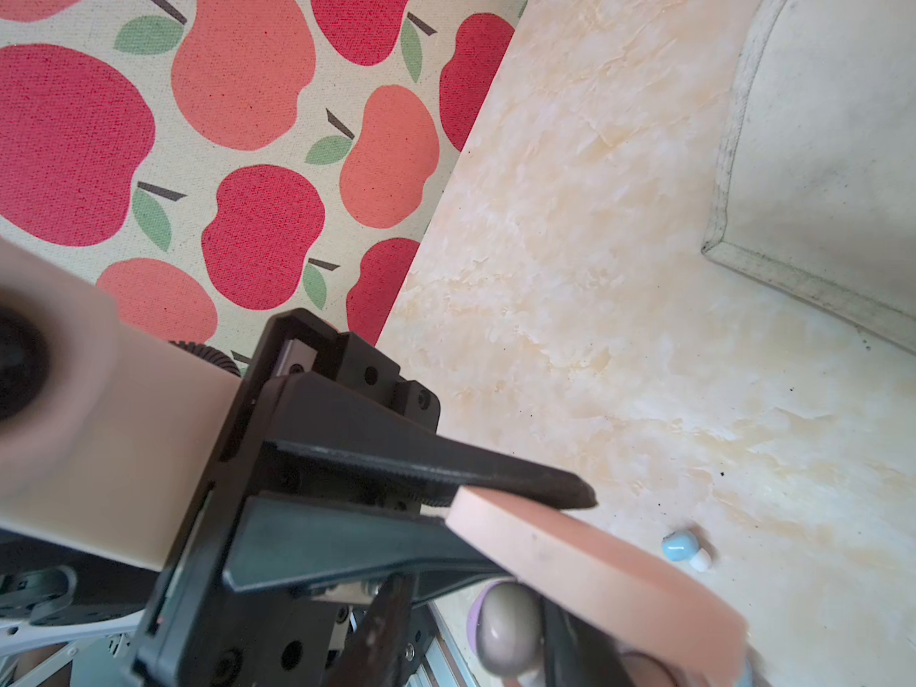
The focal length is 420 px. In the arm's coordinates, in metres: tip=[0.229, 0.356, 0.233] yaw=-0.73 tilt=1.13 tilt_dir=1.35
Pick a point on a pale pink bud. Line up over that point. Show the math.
Pale pink bud: at (506, 629)
Spot straight below the gripper: (474, 597)
Offset right in the image ~ 0.010 m
Offset up in the image ~ -0.006 m
Image right, in the arm's axes = (cos(yaw), sin(yaw)) = (cos(-0.73), sin(-0.73)) = (0.745, -0.667)
Image up, in the arm's axes = (-sin(yaw), cos(yaw)) = (0.667, 0.745)
Move = offset right * image right + offset up * image up = 0.010 * (0.745, -0.667) + (-0.006) * (0.667, 0.745) = (0.003, -0.011) m
Goal = tip + move = (0.229, 0.356) + (0.003, -0.011) = (0.232, 0.345) m
Length of the move = sqrt(0.003**2 + (-0.011)**2) = 0.011 m
Already lined up (within 0.02 m)? 0.011 < 0.02, so yes
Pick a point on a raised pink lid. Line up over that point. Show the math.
Raised pink lid: at (615, 582)
Spot straight below the gripper: (474, 597)
Offset right in the image ~ 0.041 m
Offset up in the image ~ 0.003 m
Image right, in the arm's axes = (cos(yaw), sin(yaw)) = (cos(-0.73), sin(-0.73)) = (0.745, -0.667)
Image up, in the arm's axes = (-sin(yaw), cos(yaw)) = (0.667, 0.745)
Move = offset right * image right + offset up * image up = 0.041 * (0.745, -0.667) + 0.003 * (0.667, 0.745) = (0.033, -0.025) m
Goal = tip + move = (0.229, 0.356) + (0.033, -0.025) = (0.262, 0.331) m
Length of the move = sqrt(0.033**2 + (-0.025)**2) = 0.041 m
Already lined up (within 0.02 m)? 0.041 >= 0.02, so no
